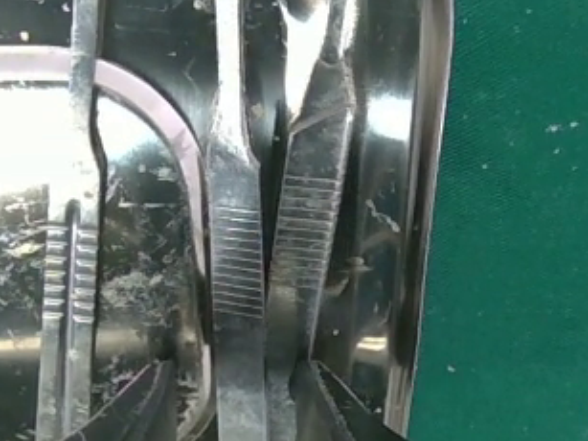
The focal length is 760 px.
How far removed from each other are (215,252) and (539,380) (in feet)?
0.241

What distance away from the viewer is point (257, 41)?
0.396 ft

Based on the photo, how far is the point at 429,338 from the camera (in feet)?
0.491

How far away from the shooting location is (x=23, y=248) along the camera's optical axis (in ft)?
0.442

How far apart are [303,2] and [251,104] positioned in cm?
1.7

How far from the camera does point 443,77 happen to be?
0.124m

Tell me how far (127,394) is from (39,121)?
0.047 metres

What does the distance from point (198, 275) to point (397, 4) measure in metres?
0.059

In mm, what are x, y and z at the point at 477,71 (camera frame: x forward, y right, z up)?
(125, 29, 23)

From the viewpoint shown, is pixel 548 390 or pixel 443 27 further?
pixel 548 390

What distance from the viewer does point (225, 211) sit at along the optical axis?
13.1 centimetres

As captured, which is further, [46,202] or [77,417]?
[77,417]

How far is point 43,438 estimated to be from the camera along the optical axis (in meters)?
0.156

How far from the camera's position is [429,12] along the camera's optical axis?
0.119 meters

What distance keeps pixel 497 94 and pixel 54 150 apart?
7.4cm

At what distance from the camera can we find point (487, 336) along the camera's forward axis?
150mm

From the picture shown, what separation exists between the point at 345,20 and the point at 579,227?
0.190 ft

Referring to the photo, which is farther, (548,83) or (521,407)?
(521,407)

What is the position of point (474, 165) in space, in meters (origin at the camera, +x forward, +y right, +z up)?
(0.133, 0.031, 0.009)

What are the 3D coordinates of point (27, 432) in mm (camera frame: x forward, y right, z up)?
(155, -57, -45)

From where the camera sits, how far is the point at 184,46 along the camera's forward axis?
121mm
